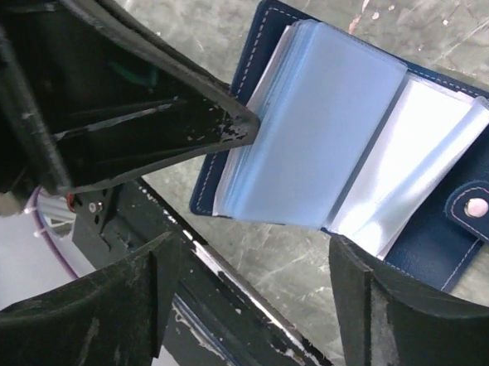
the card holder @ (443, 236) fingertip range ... 10.4 cm
